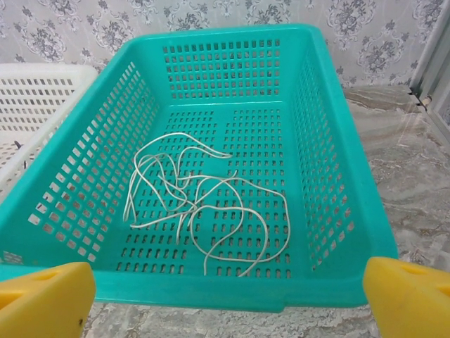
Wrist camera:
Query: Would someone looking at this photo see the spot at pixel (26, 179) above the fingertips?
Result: yes
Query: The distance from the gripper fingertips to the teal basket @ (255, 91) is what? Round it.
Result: 36 centimetres
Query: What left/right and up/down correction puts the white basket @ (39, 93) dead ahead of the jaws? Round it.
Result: left: 25 centimetres; up: 1 centimetre
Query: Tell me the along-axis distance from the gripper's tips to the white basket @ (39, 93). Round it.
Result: 31 centimetres
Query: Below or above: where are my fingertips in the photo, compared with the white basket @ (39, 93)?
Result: below
